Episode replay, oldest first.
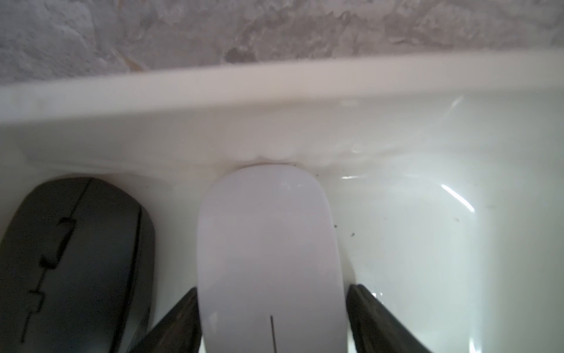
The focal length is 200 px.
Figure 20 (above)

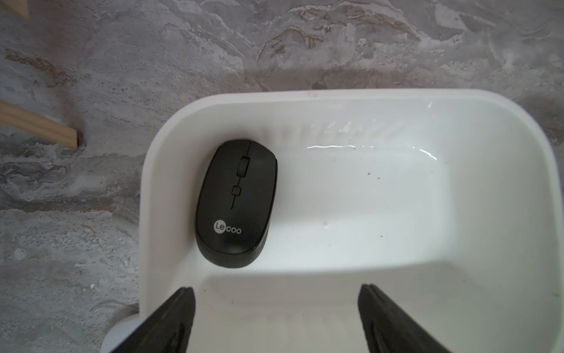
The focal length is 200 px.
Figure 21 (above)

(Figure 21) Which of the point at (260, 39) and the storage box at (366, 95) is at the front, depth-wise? Going with the storage box at (366, 95).
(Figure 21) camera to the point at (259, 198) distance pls Around 14.8 cm.
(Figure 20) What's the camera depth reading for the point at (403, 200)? I'd say 8.9 cm.
